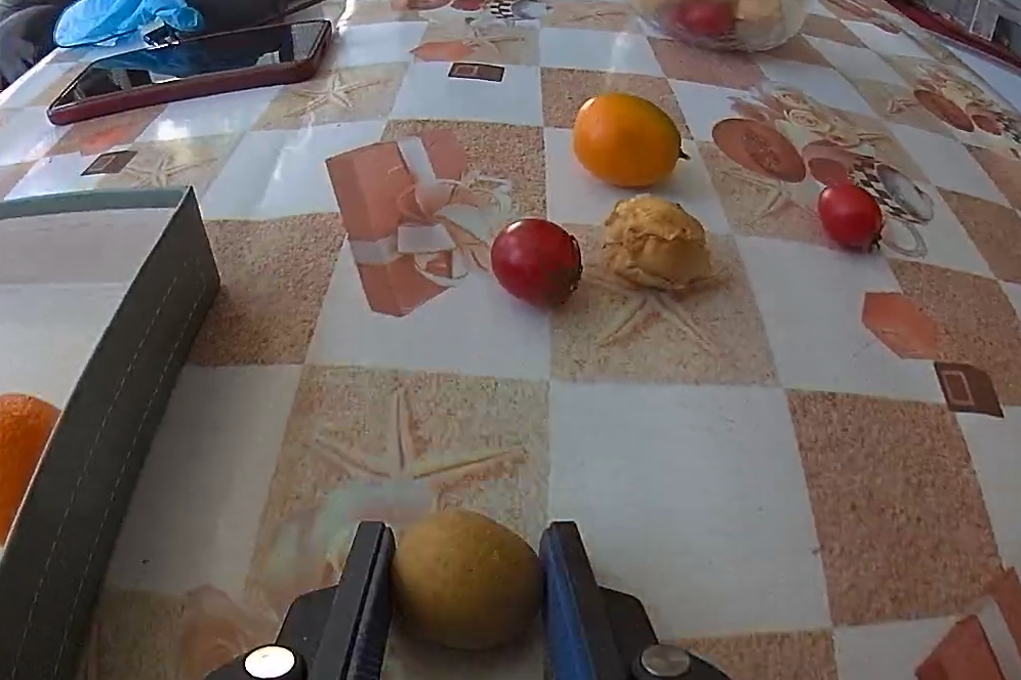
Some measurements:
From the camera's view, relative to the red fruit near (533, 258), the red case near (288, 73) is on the left.
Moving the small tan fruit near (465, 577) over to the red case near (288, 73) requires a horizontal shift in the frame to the left.
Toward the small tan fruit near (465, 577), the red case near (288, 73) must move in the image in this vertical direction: down.
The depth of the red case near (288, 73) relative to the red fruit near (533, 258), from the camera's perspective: farther.
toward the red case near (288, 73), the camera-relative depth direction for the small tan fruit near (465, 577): farther
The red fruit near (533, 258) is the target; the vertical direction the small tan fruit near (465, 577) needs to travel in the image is up.
